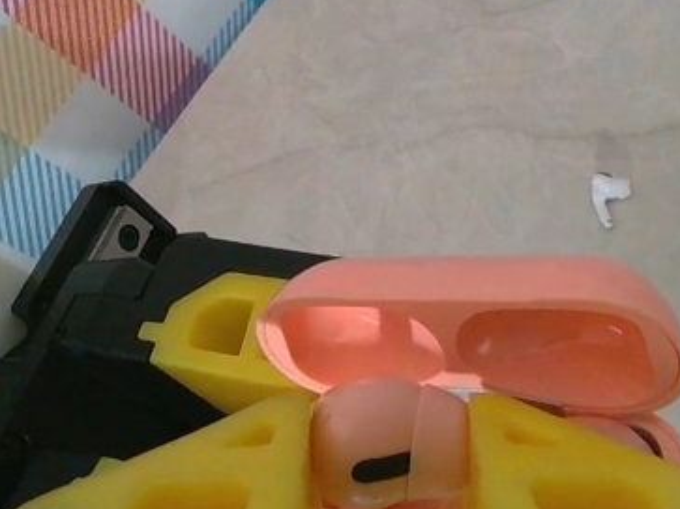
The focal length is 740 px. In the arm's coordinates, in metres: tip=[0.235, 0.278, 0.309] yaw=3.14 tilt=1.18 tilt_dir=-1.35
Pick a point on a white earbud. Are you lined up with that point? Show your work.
White earbud: pixel (606, 193)
Going straight down, the gripper lands at: (390, 437)
Error right in the picture ≈ -0.010 m (measured in the arm's xy plane; from this camera angle, the point appears right of the landing spot)
Error up in the picture ≈ 0.218 m
Picture right, in the arm's axes = (cos(yaw), sin(yaw)) = (cos(3.14), sin(3.14)) = (-1.000, 0.002)
Picture up, in the arm's axes = (-sin(yaw), cos(yaw)) = (-0.002, -1.000)
Move = error right · picture right + error up · picture up = -0.010 · (-1.000, 0.002) + 0.218 · (-0.002, -1.000) = (0.010, -0.218) m
Goal = tip + move = (0.235, 0.278) + (0.010, -0.218) = (0.245, 0.060) m
Length of the move = √(0.010² + (-0.218)²) = 0.218 m
Lined up (within 0.02 m)? 0.218 ≥ 0.02, so no
